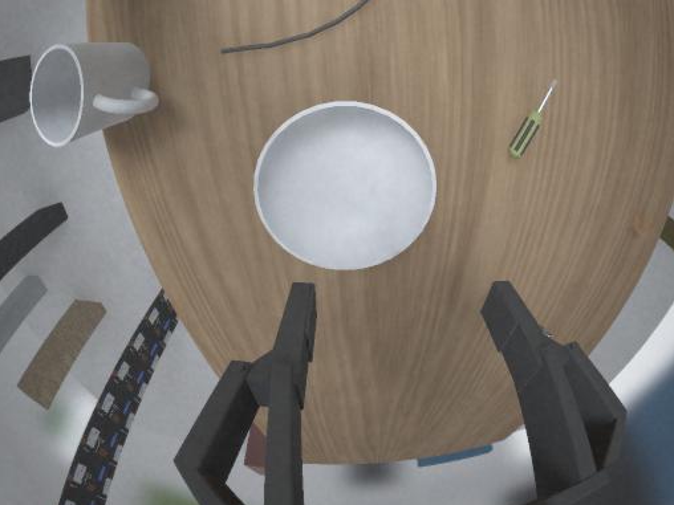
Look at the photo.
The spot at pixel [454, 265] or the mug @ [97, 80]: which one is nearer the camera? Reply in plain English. Between the spot at pixel [454, 265] and the mug @ [97, 80], the lens is nearest to the mug @ [97, 80].
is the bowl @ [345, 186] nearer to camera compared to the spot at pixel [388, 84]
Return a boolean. false
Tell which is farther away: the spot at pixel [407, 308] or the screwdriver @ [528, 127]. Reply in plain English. Between the spot at pixel [407, 308] and the screwdriver @ [528, 127], the more distant from the lens is the spot at pixel [407, 308].
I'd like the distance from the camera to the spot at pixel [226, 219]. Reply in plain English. From where the picture was taken, the spot at pixel [226, 219] is about 24.8 cm away.
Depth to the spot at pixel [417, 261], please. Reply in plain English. The z-distance from the camera to the spot at pixel [417, 261] is 27.3 cm.
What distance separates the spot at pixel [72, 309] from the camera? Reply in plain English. The spot at pixel [72, 309] has a depth from the camera of 149.9 cm.
